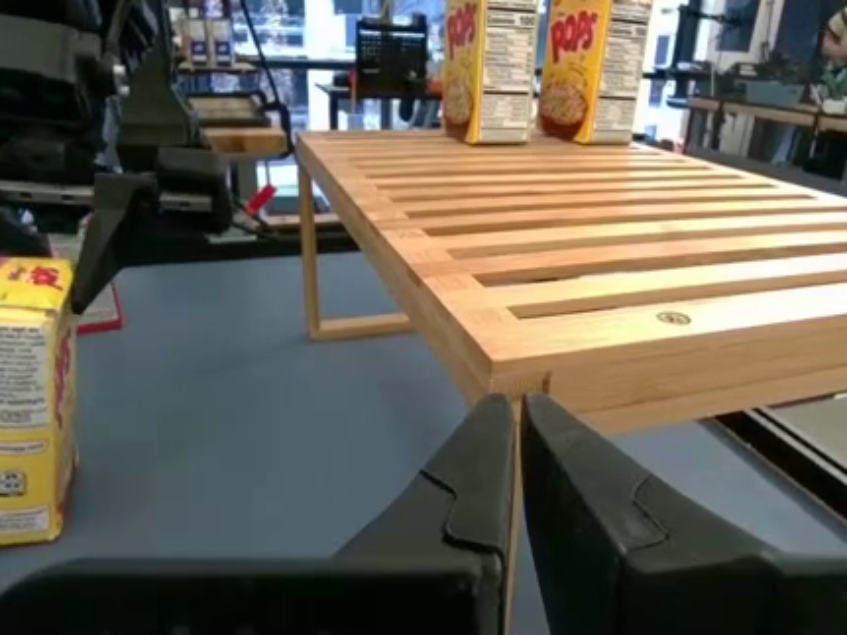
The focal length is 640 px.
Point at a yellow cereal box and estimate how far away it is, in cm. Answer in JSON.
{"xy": [6, 321], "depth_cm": 26.8}
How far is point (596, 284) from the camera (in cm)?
17.8
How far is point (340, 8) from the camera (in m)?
3.337
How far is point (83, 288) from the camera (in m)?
0.313
